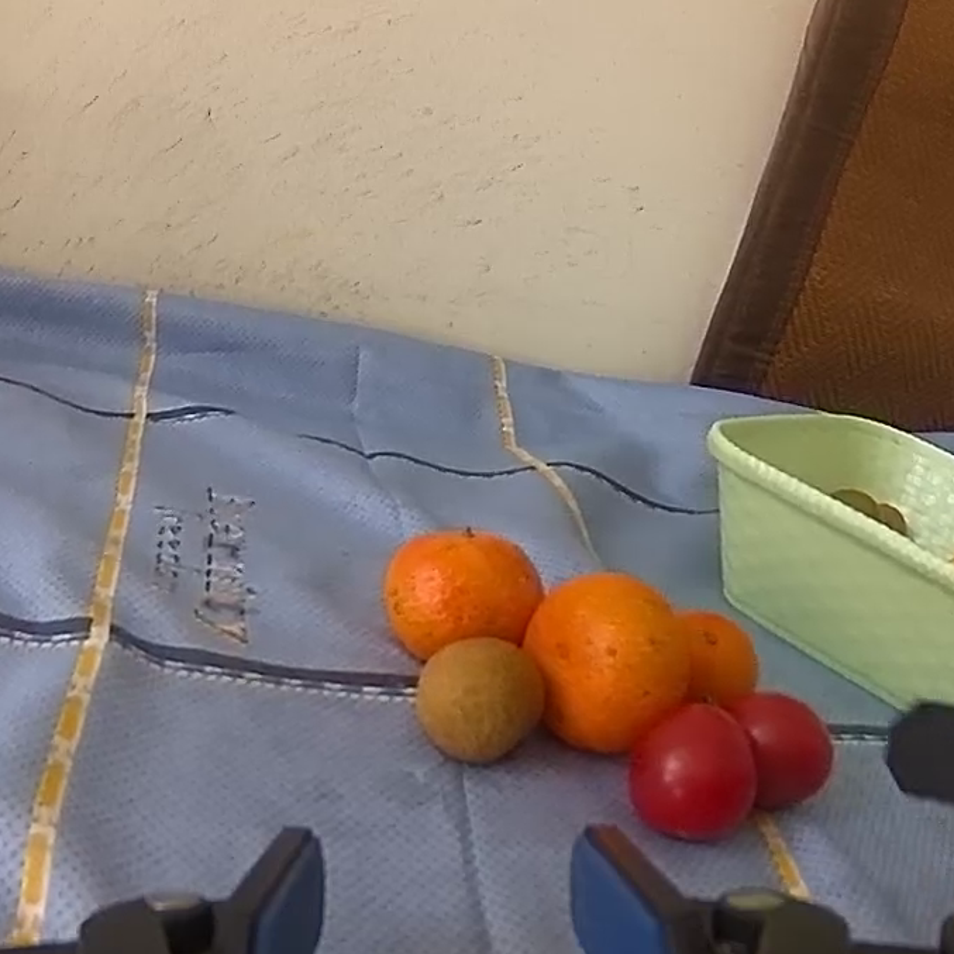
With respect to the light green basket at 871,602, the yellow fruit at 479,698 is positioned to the left in the frame.
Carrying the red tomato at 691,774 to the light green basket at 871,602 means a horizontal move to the right in the frame.
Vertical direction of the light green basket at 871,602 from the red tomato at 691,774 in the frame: up
